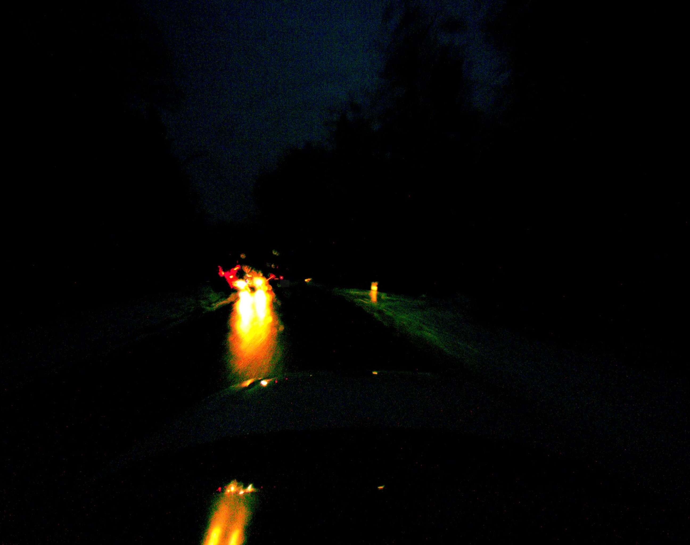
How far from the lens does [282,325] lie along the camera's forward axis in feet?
25.7

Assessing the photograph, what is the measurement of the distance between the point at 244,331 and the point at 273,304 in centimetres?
638

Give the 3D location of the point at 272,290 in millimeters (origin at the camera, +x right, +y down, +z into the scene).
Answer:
(-8530, 2113, 28512)

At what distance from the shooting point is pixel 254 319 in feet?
30.0

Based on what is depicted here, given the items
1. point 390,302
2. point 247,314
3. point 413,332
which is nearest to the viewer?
point 413,332

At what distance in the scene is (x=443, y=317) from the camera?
10.4m

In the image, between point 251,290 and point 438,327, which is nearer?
point 438,327

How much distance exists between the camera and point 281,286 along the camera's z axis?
28824 millimetres

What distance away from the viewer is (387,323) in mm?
7080

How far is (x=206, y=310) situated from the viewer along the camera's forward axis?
10985 mm

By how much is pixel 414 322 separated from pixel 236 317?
6712mm

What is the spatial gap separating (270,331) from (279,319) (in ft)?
5.82

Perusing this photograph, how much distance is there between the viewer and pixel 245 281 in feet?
85.5

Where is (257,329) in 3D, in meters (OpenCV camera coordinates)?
(-2.65, 1.66, 7.41)

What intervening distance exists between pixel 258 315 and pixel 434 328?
256 inches

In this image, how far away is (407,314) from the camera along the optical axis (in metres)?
9.39

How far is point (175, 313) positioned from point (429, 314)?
1100 centimetres

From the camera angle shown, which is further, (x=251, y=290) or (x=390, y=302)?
(x=251, y=290)

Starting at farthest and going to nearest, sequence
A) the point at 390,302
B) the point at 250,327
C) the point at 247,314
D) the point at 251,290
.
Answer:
the point at 251,290 > the point at 390,302 > the point at 247,314 > the point at 250,327

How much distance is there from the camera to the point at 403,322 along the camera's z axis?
771 cm

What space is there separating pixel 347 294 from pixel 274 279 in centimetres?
1485

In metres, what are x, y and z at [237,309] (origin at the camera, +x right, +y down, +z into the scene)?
(-5.42, 1.82, 12.42)
